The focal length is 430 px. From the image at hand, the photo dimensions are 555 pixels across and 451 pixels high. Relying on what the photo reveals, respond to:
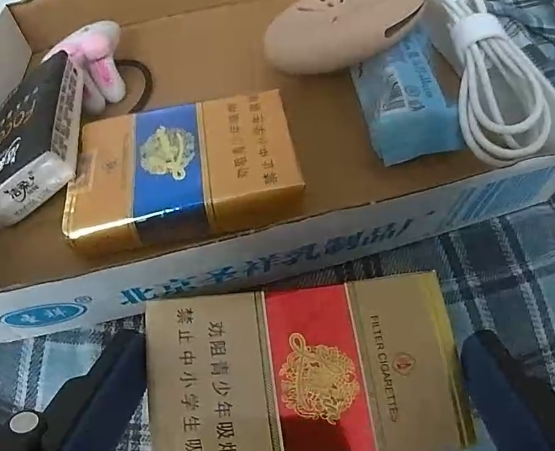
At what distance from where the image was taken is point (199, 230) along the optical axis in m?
0.143

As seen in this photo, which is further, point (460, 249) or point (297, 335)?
point (460, 249)

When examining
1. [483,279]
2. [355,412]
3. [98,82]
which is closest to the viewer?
[355,412]

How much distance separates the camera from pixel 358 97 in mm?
187

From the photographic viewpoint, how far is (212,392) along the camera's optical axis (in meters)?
0.101

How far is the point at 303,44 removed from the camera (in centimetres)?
17.0

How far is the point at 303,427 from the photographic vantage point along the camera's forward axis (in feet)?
0.318

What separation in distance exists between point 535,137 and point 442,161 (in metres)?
0.043

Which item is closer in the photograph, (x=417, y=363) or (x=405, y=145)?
(x=417, y=363)

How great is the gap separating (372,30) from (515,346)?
0.132m

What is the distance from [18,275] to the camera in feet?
0.465

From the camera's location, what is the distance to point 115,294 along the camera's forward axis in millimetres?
117

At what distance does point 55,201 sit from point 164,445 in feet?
0.354

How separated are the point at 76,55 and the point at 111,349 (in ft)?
0.459

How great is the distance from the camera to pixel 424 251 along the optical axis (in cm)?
15.2

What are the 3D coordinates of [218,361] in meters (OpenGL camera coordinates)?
(-0.015, -0.035, -0.105)

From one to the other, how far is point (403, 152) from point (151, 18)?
17.0cm

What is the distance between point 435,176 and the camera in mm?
163

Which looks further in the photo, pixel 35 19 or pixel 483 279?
pixel 35 19

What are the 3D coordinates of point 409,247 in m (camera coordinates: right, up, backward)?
(0.049, -0.008, -0.152)

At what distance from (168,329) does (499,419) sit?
0.283 ft

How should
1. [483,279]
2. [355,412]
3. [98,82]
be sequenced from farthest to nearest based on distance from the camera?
[98,82]
[483,279]
[355,412]

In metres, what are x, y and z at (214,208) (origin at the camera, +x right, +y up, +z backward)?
(-0.021, 0.005, -0.138)
